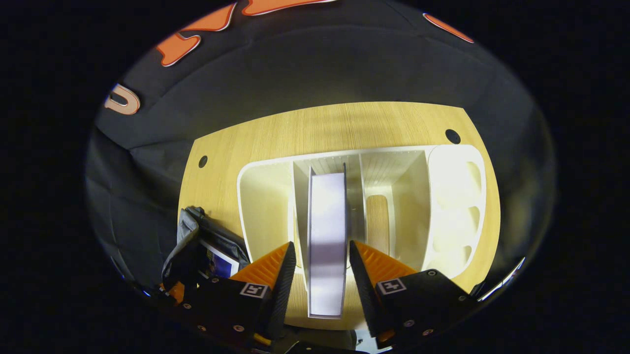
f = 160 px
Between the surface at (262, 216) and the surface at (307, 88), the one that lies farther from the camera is the surface at (307, 88).
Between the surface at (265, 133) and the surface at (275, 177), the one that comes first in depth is the surface at (275, 177).
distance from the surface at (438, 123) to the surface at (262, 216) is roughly fifty-four centimetres
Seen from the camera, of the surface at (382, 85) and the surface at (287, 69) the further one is the surface at (382, 85).
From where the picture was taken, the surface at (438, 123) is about thirty-four centimetres away.
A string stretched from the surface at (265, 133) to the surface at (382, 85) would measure thirty-seven centimetres.
